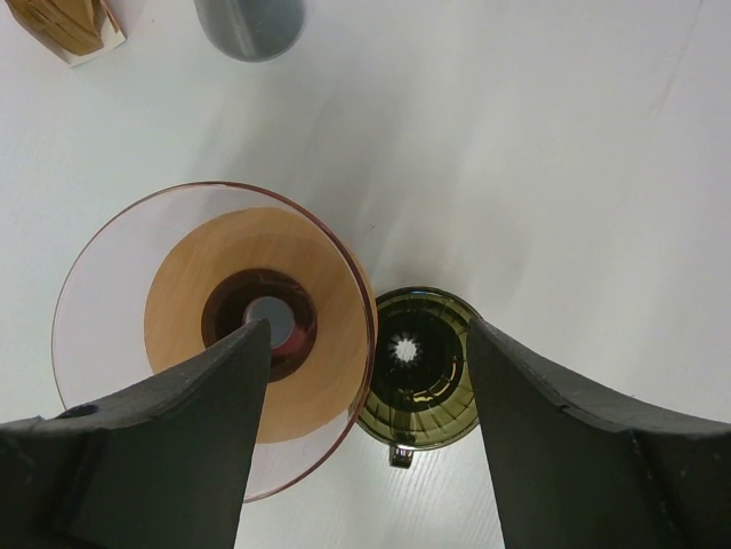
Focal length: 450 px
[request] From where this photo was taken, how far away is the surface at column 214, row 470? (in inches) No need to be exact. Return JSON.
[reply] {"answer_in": 4}
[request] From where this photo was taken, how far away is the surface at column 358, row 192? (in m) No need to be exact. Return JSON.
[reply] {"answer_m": 0.37}
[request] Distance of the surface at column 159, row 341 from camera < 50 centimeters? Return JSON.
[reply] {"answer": true}
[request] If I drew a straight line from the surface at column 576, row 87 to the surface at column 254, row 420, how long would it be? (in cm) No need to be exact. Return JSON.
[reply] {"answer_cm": 39}
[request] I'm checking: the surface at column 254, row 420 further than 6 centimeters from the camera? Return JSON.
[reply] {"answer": true}
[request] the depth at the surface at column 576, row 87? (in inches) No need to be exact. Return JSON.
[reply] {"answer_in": 15}
